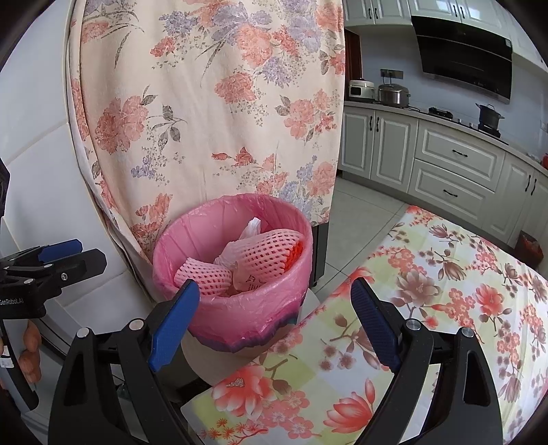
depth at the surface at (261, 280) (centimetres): 30.4
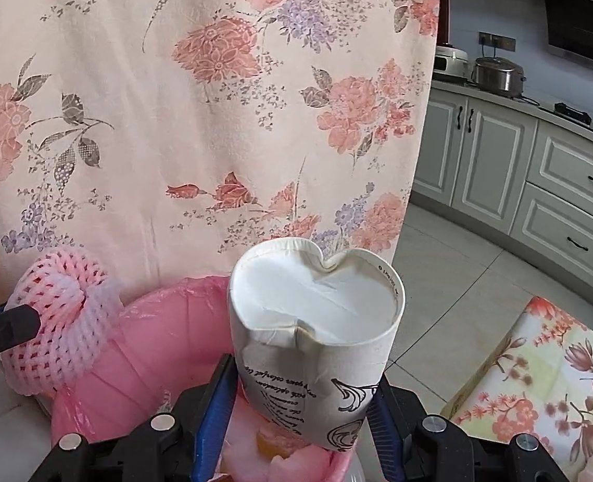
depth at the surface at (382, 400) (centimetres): 8.3
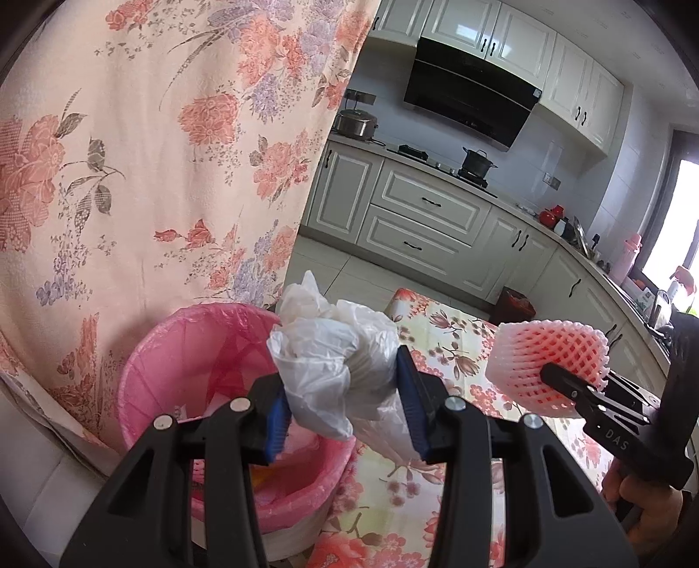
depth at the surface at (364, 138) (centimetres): 169.3
